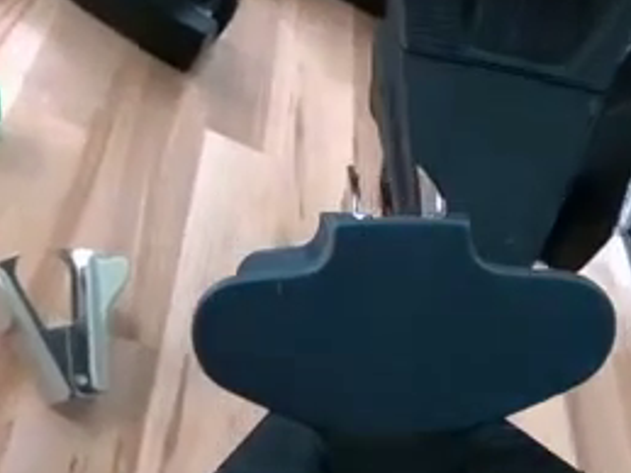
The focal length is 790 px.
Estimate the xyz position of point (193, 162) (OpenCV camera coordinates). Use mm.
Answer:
(-61, -37, 398)

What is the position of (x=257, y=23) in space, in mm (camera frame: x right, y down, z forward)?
(-38, -136, 518)

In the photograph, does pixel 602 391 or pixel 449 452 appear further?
pixel 602 391

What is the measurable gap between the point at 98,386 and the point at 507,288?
227 mm

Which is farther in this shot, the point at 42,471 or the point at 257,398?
the point at 42,471

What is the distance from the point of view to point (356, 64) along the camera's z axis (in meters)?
0.555

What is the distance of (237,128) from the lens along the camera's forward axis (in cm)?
43.5

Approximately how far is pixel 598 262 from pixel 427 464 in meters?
0.508

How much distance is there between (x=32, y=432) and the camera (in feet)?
0.859

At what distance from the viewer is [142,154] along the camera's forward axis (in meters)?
0.382

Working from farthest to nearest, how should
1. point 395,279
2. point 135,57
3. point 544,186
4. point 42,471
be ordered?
point 135,57, point 42,471, point 544,186, point 395,279

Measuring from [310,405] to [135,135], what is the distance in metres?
0.332

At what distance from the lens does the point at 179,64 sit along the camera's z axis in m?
0.437

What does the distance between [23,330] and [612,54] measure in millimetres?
212

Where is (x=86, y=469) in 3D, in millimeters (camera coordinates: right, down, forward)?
(-79, 80, 263)

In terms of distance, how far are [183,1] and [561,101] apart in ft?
1.158

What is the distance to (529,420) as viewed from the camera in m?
0.405

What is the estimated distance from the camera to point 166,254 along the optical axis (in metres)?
0.347

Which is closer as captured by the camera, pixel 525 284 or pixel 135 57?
pixel 525 284

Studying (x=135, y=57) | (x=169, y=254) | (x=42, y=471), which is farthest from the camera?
(x=135, y=57)

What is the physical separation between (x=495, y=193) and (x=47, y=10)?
0.361m

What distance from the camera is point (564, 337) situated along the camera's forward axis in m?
0.073

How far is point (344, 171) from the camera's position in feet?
1.520
